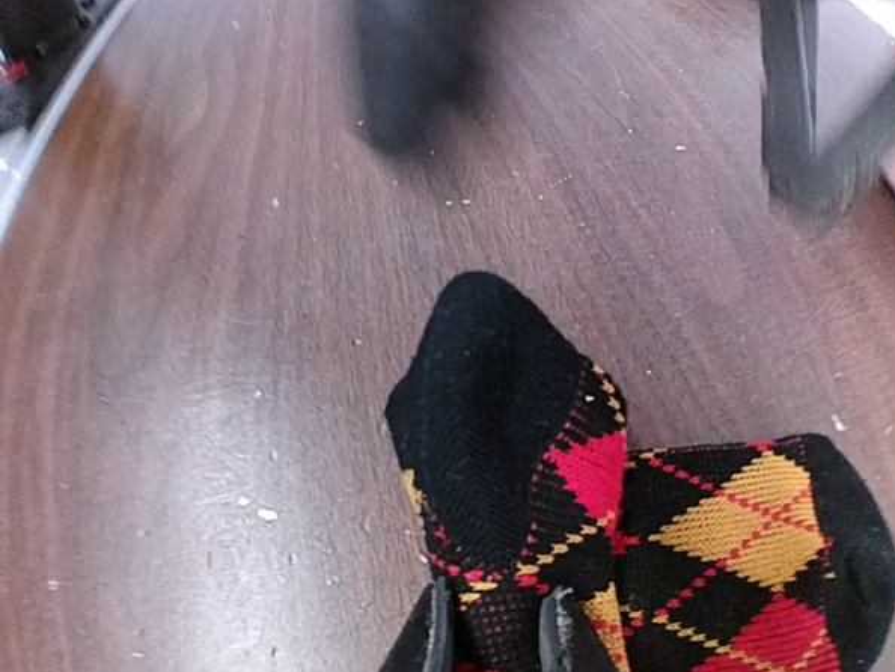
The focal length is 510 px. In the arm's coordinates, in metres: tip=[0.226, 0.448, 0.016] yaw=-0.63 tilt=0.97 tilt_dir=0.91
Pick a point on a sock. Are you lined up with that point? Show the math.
Sock: pixel (507, 424)
Going straight down, the gripper lands at: (497, 604)
Offset right in the image ≈ 0.001 m
Offset up in the image ≈ 0.028 m
Image right, in the arm's axes = (cos(yaw), sin(yaw)) = (cos(-0.63), sin(-0.63)) = (0.808, -0.589)
Image up, in the arm's axes = (-sin(yaw), cos(yaw)) = (0.589, 0.808)
Move = offset right × image right + offset up × image up = 0.001 × (0.808, -0.589) + 0.028 × (0.589, 0.808) = (0.017, 0.022) m
Goal = tip + move = (0.226, 0.448) + (0.017, 0.022) = (0.243, 0.470) m
Distance to move = √(0.017² + 0.022²) = 0.028 m
Lined up (within 0.02 m)? 0.028 ≥ 0.02, so no
